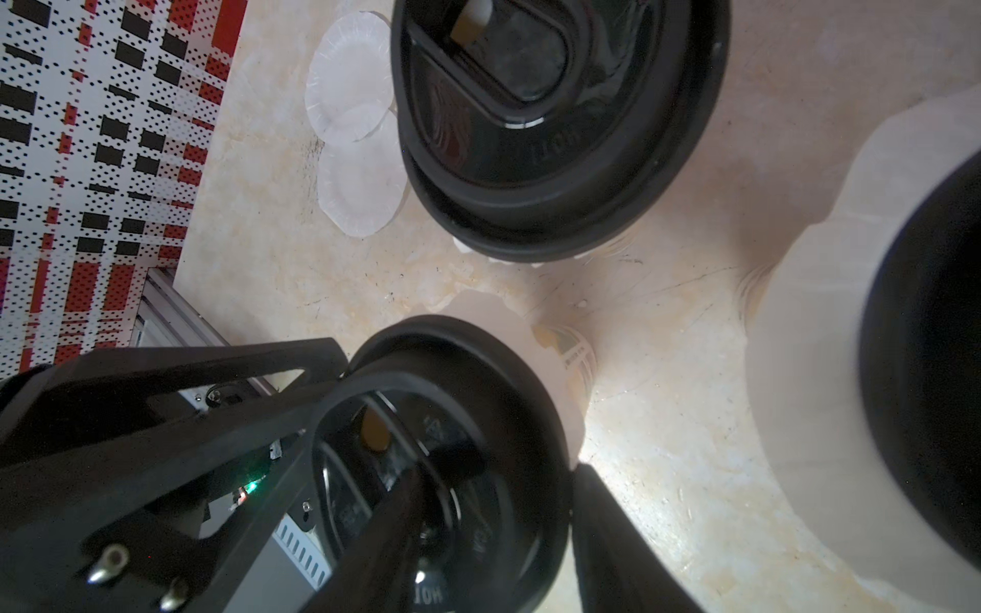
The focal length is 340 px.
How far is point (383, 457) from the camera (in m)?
0.10
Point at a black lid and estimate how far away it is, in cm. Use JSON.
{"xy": [553, 120], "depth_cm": 8.0}
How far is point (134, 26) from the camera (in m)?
0.37
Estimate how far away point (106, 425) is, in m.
0.11
